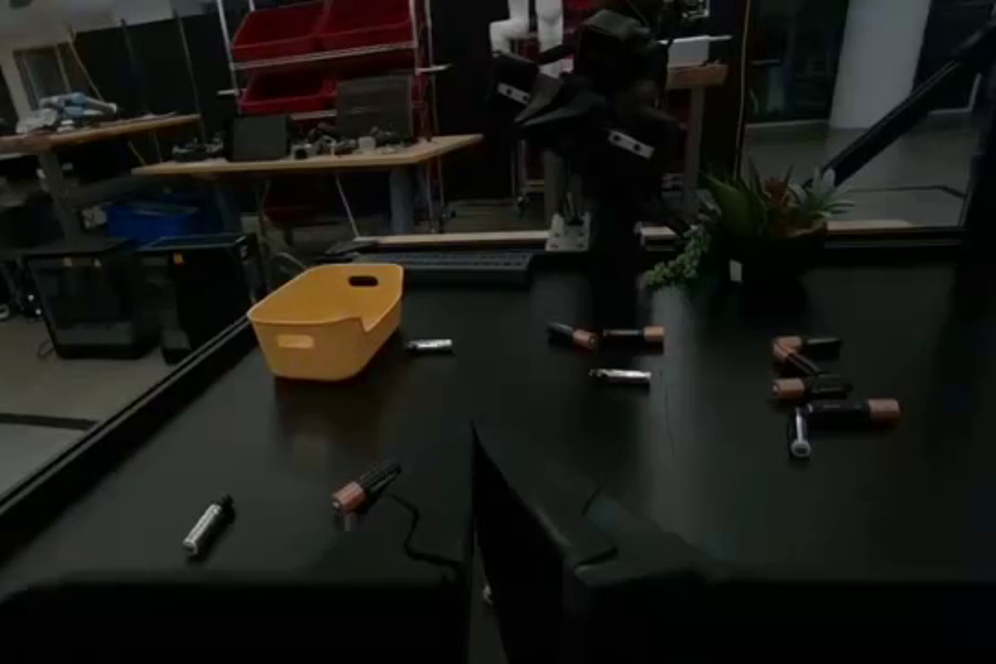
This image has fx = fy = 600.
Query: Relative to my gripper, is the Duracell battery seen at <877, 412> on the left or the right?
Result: right
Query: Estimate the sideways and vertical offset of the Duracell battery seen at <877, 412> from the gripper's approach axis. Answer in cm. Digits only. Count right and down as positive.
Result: [27.9, 11.6]
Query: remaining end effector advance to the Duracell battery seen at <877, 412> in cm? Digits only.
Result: 23.7
